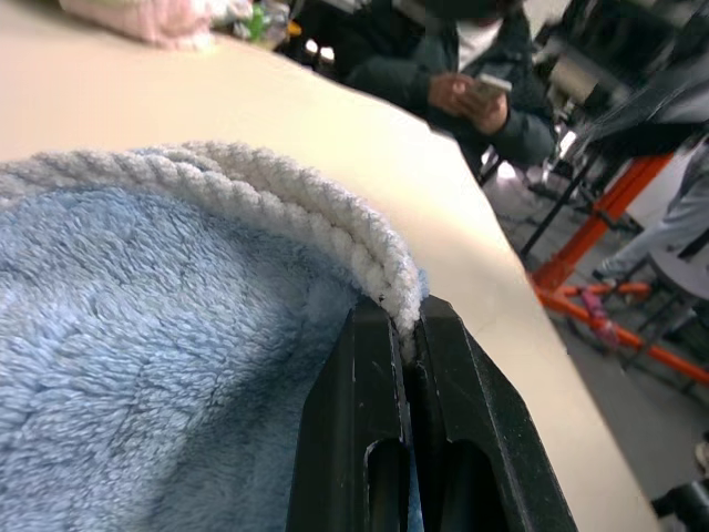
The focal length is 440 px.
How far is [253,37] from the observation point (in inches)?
23.35

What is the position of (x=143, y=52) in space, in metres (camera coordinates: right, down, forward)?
(-0.194, -0.198, 0.397)

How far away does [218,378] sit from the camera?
0.088m

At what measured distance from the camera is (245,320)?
93 millimetres

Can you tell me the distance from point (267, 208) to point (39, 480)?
6.3 centimetres

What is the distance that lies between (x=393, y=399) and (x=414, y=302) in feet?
0.077

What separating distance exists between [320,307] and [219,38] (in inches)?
23.61

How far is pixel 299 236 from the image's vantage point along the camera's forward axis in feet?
0.309

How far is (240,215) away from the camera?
0.095 metres

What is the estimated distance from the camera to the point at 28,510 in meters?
0.070

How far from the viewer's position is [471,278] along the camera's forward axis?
306mm

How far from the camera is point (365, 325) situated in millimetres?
76

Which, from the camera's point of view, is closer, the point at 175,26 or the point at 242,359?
the point at 242,359

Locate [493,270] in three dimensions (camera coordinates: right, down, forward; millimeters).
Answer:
(106, 3, 330)

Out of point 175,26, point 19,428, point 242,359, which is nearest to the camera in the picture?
point 19,428

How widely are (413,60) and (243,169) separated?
1045mm

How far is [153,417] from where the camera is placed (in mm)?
81

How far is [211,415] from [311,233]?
4.2 cm

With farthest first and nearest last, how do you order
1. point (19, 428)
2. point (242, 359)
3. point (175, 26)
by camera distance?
point (175, 26), point (242, 359), point (19, 428)

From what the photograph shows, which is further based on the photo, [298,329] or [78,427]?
[298,329]

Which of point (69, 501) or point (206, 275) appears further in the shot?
point (206, 275)

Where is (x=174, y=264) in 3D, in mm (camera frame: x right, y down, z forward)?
(-38, -1, 92)

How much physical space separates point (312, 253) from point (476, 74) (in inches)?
45.32
